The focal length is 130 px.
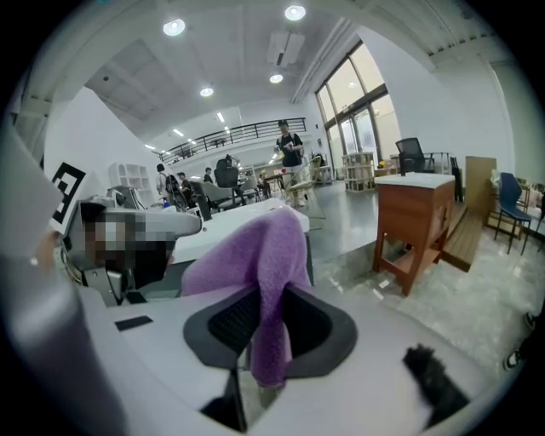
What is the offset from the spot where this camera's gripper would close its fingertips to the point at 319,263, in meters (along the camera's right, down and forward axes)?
(0.301, 0.234, 0.692)

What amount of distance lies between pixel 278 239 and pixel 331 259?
0.839 meters

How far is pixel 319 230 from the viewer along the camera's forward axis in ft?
4.147

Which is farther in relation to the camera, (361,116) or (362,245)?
(361,116)

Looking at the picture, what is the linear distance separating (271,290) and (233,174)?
2.282 meters

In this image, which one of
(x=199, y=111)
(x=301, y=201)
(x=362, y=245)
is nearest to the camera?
(x=362, y=245)

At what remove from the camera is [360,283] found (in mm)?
836

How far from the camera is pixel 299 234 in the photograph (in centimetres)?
10.1

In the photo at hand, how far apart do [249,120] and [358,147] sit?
511.2cm

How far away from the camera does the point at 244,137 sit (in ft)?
18.027

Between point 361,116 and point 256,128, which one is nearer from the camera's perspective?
point 361,116

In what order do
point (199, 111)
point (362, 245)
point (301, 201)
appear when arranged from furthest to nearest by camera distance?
point (199, 111), point (301, 201), point (362, 245)

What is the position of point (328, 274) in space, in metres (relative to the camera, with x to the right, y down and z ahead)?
(0.374, 0.385, 0.829)

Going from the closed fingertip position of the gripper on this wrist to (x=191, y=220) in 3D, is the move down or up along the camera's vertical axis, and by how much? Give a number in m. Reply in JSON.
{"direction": "up", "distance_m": 0.053}

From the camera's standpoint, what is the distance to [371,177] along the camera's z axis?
247.6cm

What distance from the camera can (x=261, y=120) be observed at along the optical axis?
5.393m

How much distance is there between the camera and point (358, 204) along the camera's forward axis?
1.768 meters

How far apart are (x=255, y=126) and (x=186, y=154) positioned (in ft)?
11.963

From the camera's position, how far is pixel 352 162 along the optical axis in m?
2.459

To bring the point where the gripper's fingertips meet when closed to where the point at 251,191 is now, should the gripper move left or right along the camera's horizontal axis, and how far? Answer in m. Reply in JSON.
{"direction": "left", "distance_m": 0.631}

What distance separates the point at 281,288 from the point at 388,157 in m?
4.369

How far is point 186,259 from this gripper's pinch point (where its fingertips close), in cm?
23.2

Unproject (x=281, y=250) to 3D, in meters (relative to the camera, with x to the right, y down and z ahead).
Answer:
(0.005, 0.023, 0.097)

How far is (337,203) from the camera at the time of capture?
210.6 centimetres

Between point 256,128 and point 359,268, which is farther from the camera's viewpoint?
point 256,128

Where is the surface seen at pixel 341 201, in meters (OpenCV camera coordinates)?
(1.182, -0.337, 2.144)

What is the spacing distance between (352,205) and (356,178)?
117.2cm
